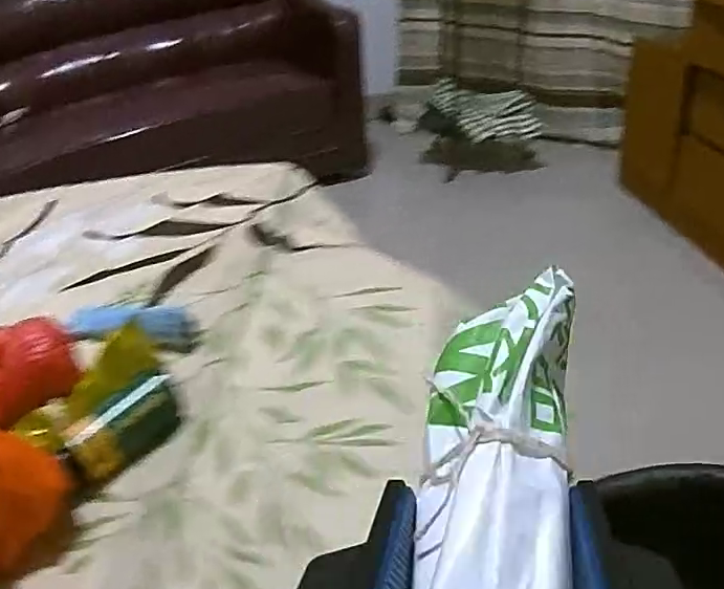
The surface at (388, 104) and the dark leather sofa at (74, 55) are 1.2 meters apart.
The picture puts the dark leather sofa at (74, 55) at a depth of 1.9 meters.
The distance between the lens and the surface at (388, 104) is 2.5 meters.
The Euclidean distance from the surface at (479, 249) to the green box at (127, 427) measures 1.4 meters.
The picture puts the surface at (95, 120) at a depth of 1.8 meters.
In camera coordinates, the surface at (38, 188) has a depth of 1.6 meters.
